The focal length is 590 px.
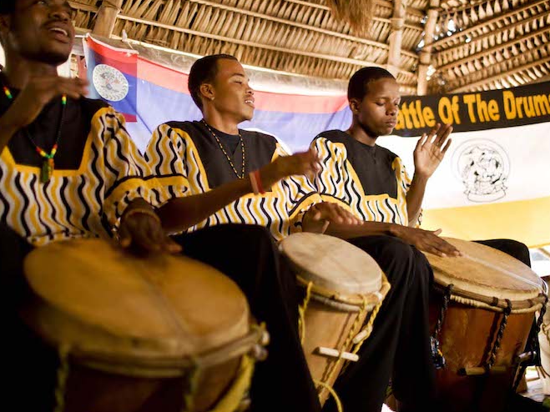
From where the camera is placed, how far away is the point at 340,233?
2.60 meters

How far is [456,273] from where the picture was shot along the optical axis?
2.33 metres

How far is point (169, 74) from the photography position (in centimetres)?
400

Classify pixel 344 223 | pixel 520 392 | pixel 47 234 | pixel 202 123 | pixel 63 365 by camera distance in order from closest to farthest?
pixel 63 365 < pixel 47 234 < pixel 344 223 < pixel 202 123 < pixel 520 392

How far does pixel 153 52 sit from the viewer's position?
4.03m

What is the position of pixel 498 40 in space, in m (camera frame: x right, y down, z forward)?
(1.91, -1.41, 5.05)

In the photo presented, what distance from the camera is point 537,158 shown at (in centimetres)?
465

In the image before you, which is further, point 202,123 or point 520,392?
point 520,392

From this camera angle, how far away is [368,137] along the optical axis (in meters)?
3.21

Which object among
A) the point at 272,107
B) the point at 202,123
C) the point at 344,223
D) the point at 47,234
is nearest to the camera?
the point at 47,234

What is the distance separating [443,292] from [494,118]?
9.32ft

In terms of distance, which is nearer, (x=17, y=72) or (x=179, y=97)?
(x=17, y=72)

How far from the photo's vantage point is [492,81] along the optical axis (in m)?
5.23

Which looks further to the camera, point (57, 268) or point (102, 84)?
point (102, 84)

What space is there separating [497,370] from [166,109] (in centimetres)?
257

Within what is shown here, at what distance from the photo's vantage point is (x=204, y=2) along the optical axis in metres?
4.30

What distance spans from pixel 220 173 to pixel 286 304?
0.92 meters

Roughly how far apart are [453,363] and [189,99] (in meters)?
2.49

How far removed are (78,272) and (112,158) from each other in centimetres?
79

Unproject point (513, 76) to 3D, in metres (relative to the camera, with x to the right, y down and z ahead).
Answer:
(2.07, -1.13, 5.15)

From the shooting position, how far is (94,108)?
201 cm

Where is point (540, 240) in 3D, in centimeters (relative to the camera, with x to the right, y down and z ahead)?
(203, 27, 456)

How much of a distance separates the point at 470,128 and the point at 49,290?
13.8 ft
